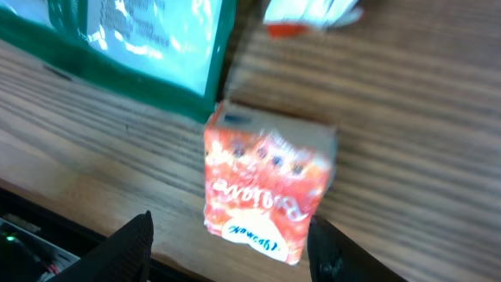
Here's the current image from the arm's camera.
If the gripper moves 41 millimeters in the direction it points, is it still short of the red packet seen at column 269, row 150, or not? (Y/N)
Answer:
N
Checking alignment with the red packet seen at column 269, row 150: does the arm go left or right?
Answer:
I'd say right.
distance from camera to the green pack seen at column 130, row 28?
Answer:
The camera is 118 millimeters from the green pack seen at column 130, row 28.
